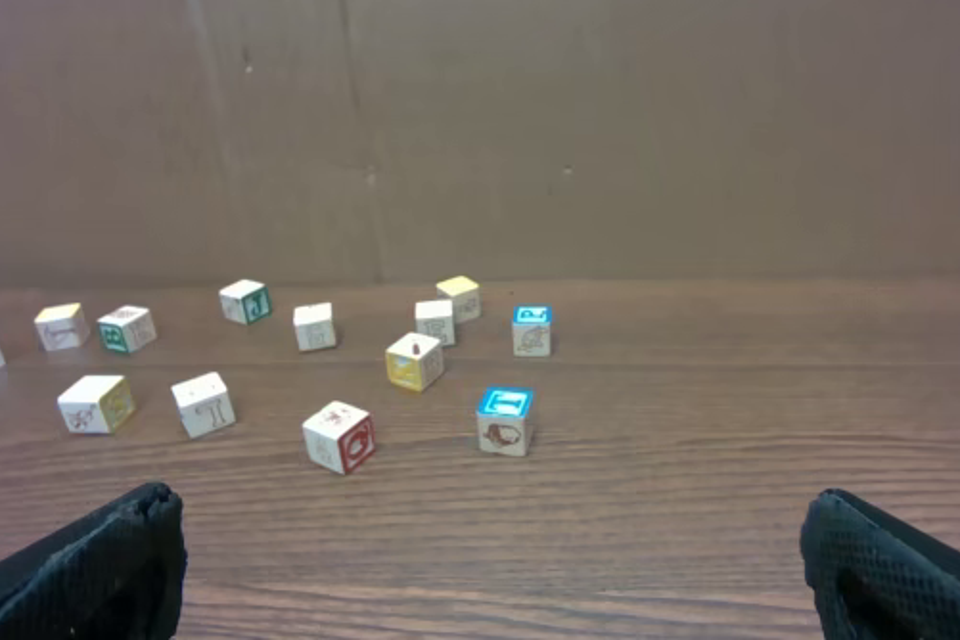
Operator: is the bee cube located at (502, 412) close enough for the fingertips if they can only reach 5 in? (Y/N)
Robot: N
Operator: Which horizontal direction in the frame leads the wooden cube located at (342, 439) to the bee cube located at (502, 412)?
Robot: right
